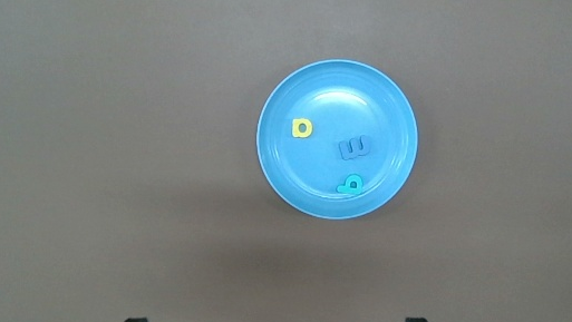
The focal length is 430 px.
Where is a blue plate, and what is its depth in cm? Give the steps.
Location: (338, 136)
Edge pixels: (280, 195), (393, 83)
Size in pixels = √((393 - 280)² + (195 - 83)²) = 159 px
Actual size ≈ 19.6 cm
Depth = focal length · actual size / size in pixels = 430 · 19.6 / 159 = 53.0 cm
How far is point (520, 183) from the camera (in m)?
0.563
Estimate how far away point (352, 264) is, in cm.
57.9
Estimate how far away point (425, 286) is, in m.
0.583
